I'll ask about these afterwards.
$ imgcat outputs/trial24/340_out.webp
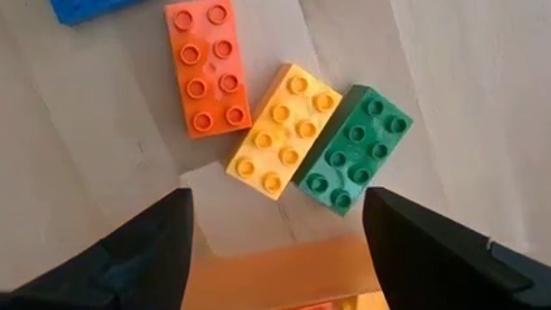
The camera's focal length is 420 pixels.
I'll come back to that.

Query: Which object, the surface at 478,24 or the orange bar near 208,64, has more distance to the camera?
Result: The surface at 478,24 is the more distant one.
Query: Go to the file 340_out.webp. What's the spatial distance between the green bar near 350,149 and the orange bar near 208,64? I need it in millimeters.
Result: 85mm
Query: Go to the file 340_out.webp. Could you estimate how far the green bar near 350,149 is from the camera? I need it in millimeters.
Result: Depth: 223mm.
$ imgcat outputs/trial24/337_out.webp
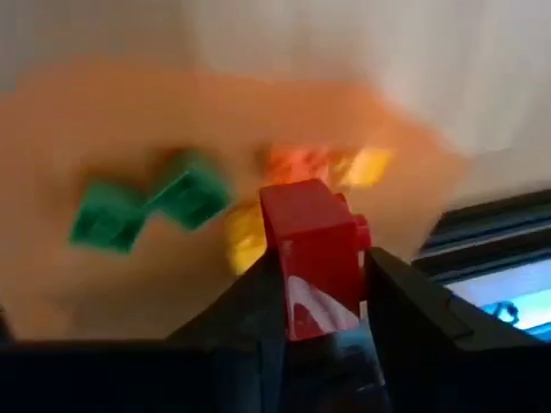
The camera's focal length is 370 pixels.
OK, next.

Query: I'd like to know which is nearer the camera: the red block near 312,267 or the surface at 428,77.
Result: The red block near 312,267 is nearer the lens.
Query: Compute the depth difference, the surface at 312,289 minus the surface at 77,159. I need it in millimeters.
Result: Looks like -99mm.
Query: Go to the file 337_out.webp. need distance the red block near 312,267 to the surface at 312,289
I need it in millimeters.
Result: Looks like 6mm.
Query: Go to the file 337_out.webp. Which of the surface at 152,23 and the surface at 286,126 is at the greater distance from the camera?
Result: the surface at 286,126
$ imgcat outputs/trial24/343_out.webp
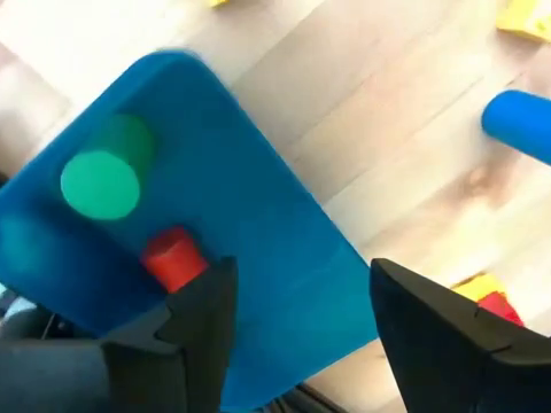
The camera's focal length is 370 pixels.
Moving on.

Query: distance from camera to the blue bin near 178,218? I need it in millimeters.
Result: Maybe 228mm.
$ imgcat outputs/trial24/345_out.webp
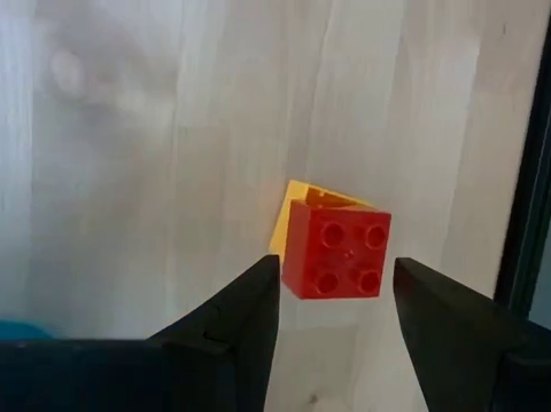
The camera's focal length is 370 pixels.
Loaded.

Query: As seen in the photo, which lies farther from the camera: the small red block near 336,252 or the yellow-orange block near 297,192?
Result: I'd go with the yellow-orange block.
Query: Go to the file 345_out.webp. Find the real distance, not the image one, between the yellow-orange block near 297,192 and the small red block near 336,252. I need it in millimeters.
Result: approx 38mm
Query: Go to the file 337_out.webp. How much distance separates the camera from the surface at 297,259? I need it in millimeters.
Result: Somewhere near 87mm.
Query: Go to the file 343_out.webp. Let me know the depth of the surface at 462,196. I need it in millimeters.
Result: I'd estimate 260mm.
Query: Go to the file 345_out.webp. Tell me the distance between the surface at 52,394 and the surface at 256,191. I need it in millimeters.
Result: Somewhere around 128mm.
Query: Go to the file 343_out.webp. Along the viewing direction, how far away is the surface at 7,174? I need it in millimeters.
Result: Approximately 198mm.
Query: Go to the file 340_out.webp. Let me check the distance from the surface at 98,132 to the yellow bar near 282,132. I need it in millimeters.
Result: 95mm
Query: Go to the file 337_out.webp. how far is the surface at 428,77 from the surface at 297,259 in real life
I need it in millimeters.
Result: My estimate is 156mm.
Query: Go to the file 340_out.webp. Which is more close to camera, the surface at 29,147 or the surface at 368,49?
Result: I'd say the surface at 29,147.
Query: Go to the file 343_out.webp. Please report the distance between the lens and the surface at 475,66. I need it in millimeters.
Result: It's about 215mm away.
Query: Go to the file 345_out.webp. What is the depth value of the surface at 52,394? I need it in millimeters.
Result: Maybe 37mm.
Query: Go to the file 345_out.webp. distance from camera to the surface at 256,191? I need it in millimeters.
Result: Its depth is about 162mm.
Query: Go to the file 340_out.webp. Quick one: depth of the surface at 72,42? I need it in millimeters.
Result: Roughly 199mm.
